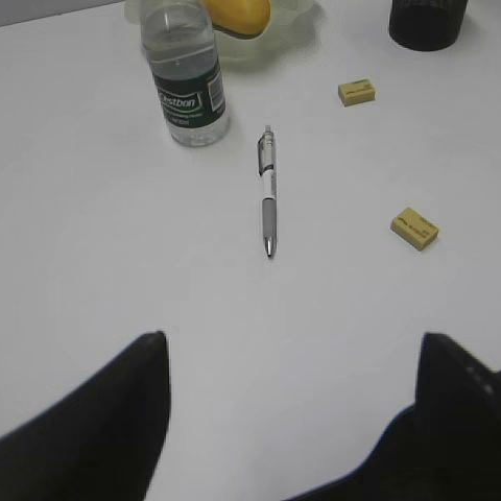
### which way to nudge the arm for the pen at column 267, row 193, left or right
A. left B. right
A

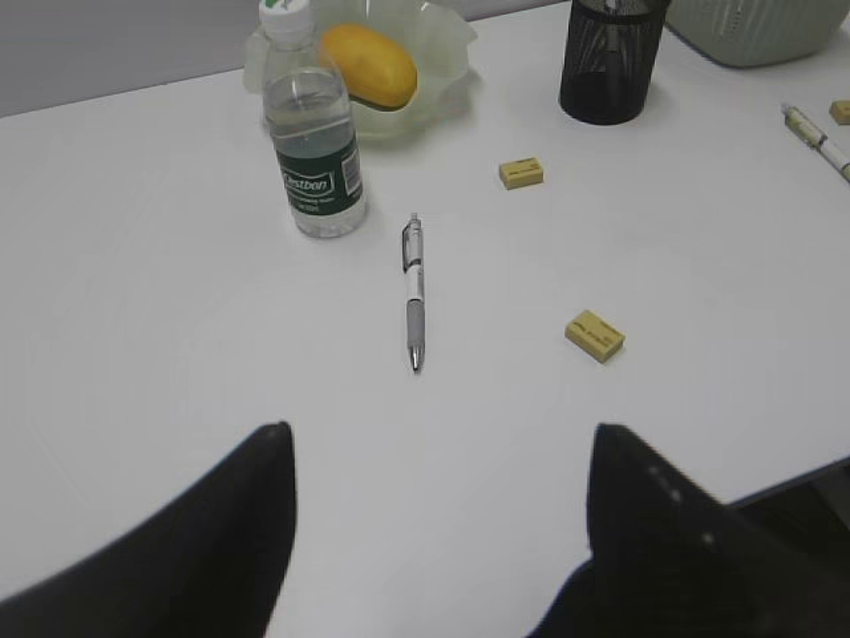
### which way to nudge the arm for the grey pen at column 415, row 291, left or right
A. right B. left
B

